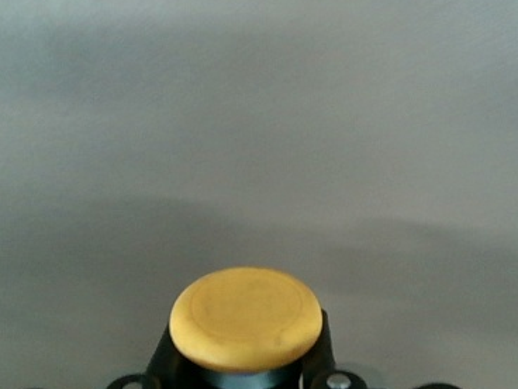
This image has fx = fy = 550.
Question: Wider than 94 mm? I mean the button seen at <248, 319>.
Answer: no

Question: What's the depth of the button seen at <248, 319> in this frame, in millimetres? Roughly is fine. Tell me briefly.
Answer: The button seen at <248, 319> lies at roughly 132 mm from the camera.

